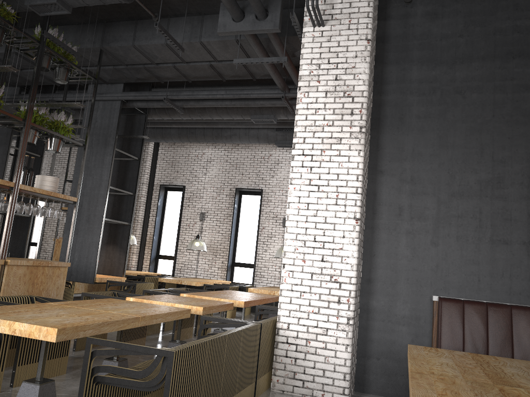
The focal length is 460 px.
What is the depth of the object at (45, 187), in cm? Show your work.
Opposite edges: (33, 186), (57, 188)
Real size ≈ 36.5 cm
Size in pixels = √((57 − 33)² + (188 − 186)²) = 24 px
Distance from the camera = focal length × real size / size in pixels = 460 × 36.5 / 24 = 699.6 cm
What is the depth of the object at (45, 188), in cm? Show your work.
Opposite edges: (33, 186), (57, 189)
Real size ≈ 36.3 cm
Size in pixels = √((57 − 33)² + (189 − 186)²) = 24 px
Distance from the camera = focal length × real size / size in pixels = 460 × 36.3 / 24 = 695.8 cm
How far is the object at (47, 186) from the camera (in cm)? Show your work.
Opposite edges: (33, 185), (58, 187)
Real size ≈ 36.8 cm
Size in pixels = √((58 − 33)² + (187 − 185)²) = 25 px
Distance from the camera = focal length × real size / size in pixels = 460 × 36.8 / 25 = 677.1 cm
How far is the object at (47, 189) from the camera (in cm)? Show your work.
Opposite edges: (34, 187), (57, 190)
Real size ≈ 34.6 cm
Size in pixels = √((57 − 34)² + (190 − 187)²) = 23 px
Distance from the camera = focal length × real size / size in pixels = 460 × 34.6 / 23 = 692.0 cm
